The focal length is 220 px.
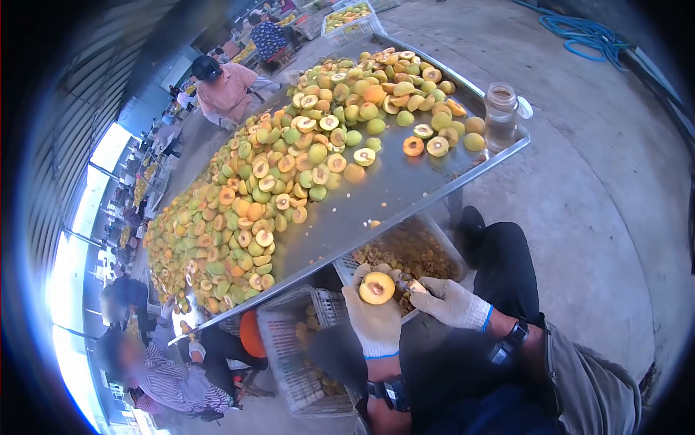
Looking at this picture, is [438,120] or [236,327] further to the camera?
[236,327]

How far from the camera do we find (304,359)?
3.139ft

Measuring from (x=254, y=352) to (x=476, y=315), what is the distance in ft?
3.659

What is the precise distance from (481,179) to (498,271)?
72.4 cm

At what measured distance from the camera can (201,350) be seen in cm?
73.1

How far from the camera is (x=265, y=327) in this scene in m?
0.876

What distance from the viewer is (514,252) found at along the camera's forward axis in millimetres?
394

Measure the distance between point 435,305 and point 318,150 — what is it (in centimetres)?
58.5

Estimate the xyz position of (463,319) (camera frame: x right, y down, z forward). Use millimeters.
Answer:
(154, 152, 311)

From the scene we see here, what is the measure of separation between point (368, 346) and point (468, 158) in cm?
54.3

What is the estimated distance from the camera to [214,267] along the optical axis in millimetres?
691

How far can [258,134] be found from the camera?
2.219 ft

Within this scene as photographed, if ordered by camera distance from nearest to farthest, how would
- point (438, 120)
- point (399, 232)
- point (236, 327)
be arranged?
point (438, 120)
point (399, 232)
point (236, 327)

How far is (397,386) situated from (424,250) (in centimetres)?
59.3

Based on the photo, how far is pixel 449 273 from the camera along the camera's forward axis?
77.2cm

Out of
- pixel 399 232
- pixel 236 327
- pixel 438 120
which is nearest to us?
pixel 438 120

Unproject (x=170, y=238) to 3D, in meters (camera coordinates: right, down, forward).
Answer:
(-1.019, 0.073, 0.810)

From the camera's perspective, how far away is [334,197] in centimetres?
72.2

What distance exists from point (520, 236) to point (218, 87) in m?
1.887

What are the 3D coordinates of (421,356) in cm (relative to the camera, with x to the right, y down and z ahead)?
(12.9, 32.0, 46.4)

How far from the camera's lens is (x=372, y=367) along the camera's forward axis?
0.347 meters

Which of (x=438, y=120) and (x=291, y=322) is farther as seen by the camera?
(x=291, y=322)
